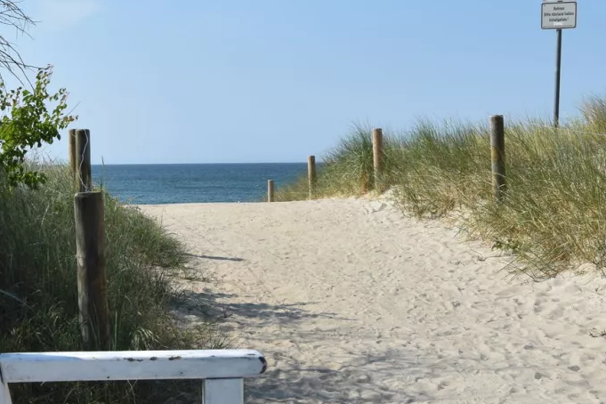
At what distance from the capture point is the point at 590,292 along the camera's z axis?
8.88 m

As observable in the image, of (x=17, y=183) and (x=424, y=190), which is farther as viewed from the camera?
(x=424, y=190)

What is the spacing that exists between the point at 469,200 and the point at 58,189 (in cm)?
623

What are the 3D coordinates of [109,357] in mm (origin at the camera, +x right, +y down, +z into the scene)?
(-563, 451, 2775)

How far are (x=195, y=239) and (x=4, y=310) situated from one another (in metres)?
7.61

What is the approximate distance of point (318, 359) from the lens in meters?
7.06

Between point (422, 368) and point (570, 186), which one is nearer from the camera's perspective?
point (422, 368)

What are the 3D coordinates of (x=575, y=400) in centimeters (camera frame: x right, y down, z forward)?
(172, 126, 622)

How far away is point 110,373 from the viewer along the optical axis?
2734 mm

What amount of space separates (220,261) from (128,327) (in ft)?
17.5

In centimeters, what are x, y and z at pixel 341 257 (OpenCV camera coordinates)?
(46, 67, 1172)

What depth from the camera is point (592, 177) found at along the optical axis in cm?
1032

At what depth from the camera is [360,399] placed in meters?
6.09

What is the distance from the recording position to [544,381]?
6699 millimetres

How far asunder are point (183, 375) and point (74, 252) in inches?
151

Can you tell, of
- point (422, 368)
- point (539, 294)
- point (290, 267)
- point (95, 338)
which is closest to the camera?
point (95, 338)

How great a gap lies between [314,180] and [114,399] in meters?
16.3

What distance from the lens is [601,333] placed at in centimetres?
791

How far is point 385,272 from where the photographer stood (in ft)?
35.1

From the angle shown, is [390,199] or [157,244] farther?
[390,199]

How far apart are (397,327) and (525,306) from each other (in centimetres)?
133

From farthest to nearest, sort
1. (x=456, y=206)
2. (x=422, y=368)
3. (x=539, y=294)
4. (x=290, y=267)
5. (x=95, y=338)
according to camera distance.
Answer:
(x=456, y=206)
(x=290, y=267)
(x=539, y=294)
(x=422, y=368)
(x=95, y=338)

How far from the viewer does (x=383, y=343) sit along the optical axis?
773cm
